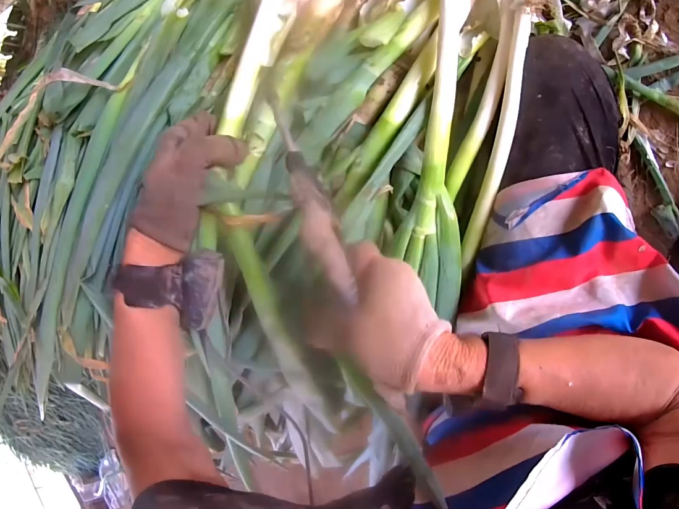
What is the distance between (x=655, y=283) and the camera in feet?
0.89

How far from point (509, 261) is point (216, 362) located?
0.32 m

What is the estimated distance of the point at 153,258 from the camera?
0.29 meters

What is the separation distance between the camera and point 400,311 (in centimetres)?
25.0

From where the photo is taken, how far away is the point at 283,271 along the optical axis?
40.1cm

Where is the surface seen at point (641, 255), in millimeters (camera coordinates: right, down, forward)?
(295, -1, 284)

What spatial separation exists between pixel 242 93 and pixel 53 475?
3.44m

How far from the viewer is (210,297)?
31.8cm

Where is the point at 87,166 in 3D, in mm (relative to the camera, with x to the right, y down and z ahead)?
(-294, -105, 364)

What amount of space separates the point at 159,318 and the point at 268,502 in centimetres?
17.7

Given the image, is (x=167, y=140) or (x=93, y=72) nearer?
(x=167, y=140)

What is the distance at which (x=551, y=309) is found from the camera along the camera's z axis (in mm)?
309

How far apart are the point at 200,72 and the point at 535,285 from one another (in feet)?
1.39

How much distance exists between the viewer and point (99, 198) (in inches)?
13.74

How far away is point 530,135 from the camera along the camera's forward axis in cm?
33.0

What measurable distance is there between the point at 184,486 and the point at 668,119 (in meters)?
0.96

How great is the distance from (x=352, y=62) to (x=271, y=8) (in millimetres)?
105

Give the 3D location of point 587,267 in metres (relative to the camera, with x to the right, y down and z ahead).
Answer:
(0.233, 0.011, 0.301)

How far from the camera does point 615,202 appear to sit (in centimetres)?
29.3
